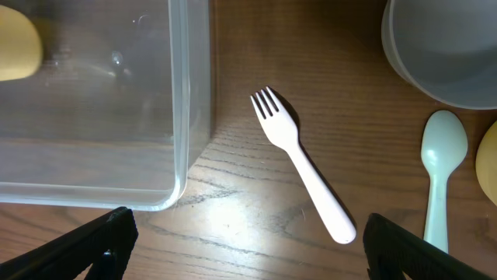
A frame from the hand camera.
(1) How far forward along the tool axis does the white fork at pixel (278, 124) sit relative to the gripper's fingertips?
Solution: ~5.1 inches
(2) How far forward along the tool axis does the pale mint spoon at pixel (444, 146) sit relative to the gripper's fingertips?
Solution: ~4.3 inches
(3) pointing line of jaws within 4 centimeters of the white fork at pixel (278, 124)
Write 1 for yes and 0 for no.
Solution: 1
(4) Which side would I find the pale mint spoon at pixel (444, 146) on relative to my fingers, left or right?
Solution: right
